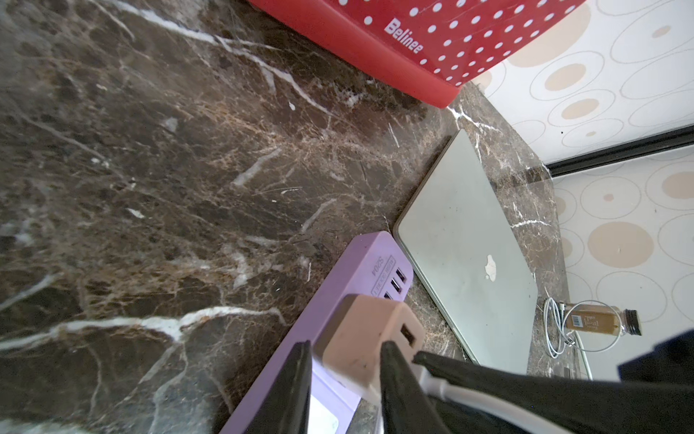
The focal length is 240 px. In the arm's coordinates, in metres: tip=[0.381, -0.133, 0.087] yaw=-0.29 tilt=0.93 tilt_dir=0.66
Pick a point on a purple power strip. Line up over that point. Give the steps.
Purple power strip: at (372, 270)
Going straight down, the gripper lands at: (269, 326)
Gap right in the image ≈ 0.058 m
Gap up in the image ≈ 0.033 m
Image right, in the arm's axes = (cos(yaw), sin(yaw)) = (cos(-0.29), sin(-0.29)) = (0.958, -0.286)
Image up, in the arm's axes = (-sin(yaw), cos(yaw)) = (0.286, 0.958)
Move = gap right * image right + gap up * image up = 0.058 * (0.958, -0.286) + 0.033 * (0.286, 0.958) = (0.065, 0.015) m
Goal = tip + move = (0.381, -0.133) + (0.065, 0.015) = (0.446, -0.118) m
Length of the move = sqrt(0.065^2 + 0.015^2) = 0.067 m
Lined up before the move (within 0.02 m)? 0.067 >= 0.02, so no
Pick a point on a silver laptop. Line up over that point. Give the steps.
Silver laptop: at (454, 235)
Going straight down, the gripper lands at: (269, 326)
Gap right in the image ≈ 0.205 m
Gap up in the image ≈ 0.073 m
Image right, in the arm's axes = (cos(yaw), sin(yaw)) = (cos(-0.29), sin(-0.29)) = (0.958, -0.286)
Image up, in the arm's axes = (-sin(yaw), cos(yaw)) = (0.286, 0.958)
Move = gap right * image right + gap up * image up = 0.205 * (0.958, -0.286) + 0.073 * (0.286, 0.958) = (0.217, 0.011) m
Goal = tip + move = (0.381, -0.133) + (0.217, 0.011) = (0.598, -0.122) m
Length of the move = sqrt(0.217^2 + 0.011^2) = 0.217 m
Lined up before the move (within 0.02 m)? 0.217 >= 0.02, so no
